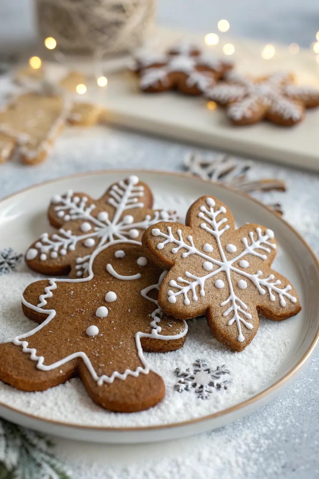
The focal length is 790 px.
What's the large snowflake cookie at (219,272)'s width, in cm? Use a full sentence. The width across the large snowflake cookie at (219,272) works out to 8.0 centimetres.
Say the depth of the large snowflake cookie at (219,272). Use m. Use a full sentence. The large snowflake cookie at (219,272) lies at roughly 0.414 metres from the camera.
